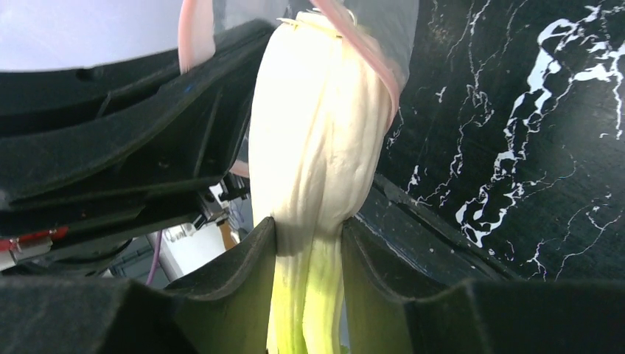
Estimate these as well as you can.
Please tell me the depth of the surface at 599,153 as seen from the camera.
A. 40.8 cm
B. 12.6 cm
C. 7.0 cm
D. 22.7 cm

D

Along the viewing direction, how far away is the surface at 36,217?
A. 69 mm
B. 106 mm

B

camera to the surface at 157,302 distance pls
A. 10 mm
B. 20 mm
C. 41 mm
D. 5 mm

C

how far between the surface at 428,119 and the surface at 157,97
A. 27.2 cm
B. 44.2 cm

A

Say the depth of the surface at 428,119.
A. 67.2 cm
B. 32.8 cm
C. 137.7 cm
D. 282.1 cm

B

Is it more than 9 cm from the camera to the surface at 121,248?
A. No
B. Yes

B

